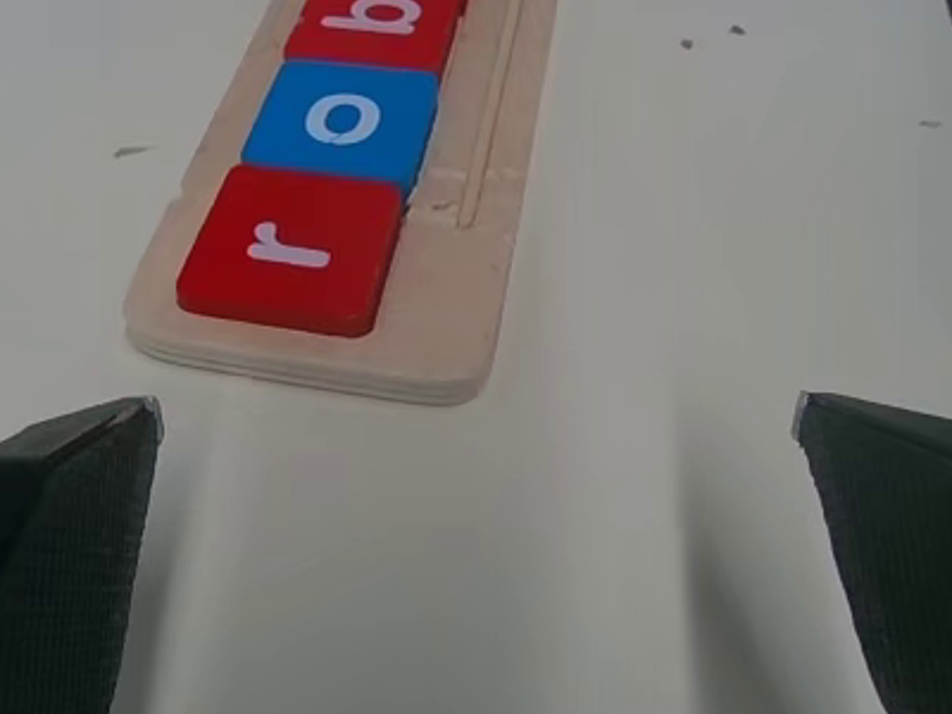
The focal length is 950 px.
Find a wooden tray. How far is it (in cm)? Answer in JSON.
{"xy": [429, 351], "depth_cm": 15.3}
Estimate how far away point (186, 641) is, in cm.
13.3
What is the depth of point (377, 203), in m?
0.163
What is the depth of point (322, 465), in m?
0.151
